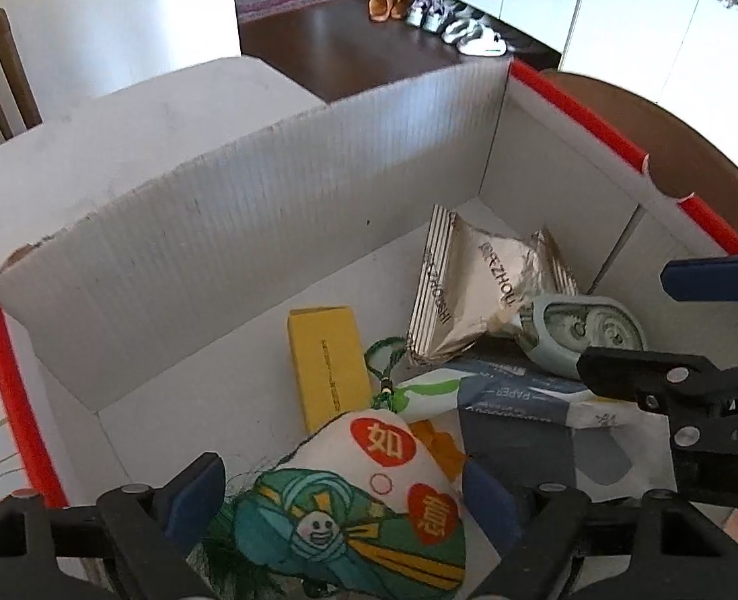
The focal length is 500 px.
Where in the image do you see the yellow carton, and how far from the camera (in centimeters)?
(325, 364), 22.0 centimeters

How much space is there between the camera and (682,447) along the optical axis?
0.100 m

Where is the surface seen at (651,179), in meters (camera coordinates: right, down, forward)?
(0.136, -0.060, 0.211)

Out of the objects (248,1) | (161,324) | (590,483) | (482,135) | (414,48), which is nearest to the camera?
(590,483)

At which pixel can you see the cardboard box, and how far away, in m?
[242,243], 0.227 m

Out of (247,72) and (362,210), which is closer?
(362,210)

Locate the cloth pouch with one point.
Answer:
[369, 498]

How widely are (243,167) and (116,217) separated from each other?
0.183ft

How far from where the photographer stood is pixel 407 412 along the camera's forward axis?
0.645ft

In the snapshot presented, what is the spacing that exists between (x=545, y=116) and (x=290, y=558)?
0.784 ft

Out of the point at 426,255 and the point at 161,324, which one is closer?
the point at 161,324

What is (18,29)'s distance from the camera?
0.751 meters

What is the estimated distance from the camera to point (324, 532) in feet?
0.428

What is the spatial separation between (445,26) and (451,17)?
0.054 metres

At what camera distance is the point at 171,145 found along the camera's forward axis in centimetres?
35.9

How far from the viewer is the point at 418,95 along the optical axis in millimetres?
230

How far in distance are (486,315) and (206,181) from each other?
0.140 m

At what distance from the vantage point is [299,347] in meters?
0.224

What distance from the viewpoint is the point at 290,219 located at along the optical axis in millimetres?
238

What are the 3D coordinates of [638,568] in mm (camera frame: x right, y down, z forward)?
(41, 39, 60)
